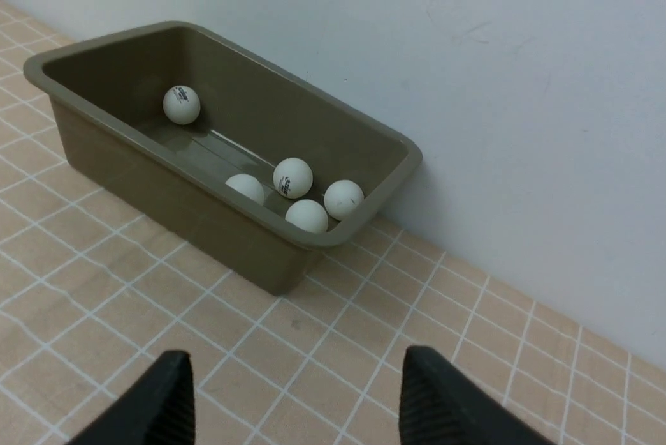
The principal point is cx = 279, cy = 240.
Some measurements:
Find the ball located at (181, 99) in the camera frame (x right, y down, z forward) and report its coordinates in cm.
(-10.4, -14.8, 60.9)
